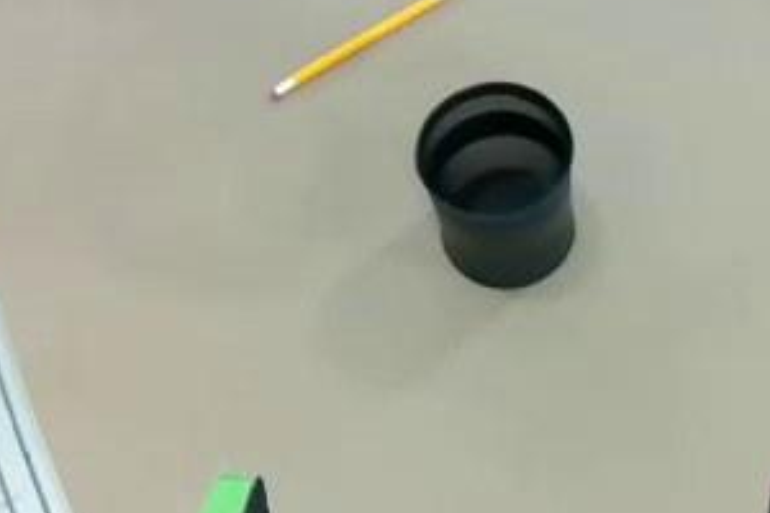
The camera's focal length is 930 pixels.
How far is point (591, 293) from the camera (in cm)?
55.0
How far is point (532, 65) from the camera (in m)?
0.62
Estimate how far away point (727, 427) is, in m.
0.51
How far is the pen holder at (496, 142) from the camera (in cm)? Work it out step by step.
True size ~ 11.9 cm
Edges: (492, 83), (498, 288)
Size in the image = sqrt((498 - 492)**2 + (288 - 83)**2) = 205 px
Depth = focal length * true size / size in the image = 930 * 11.9 / 205 = 54.0 cm
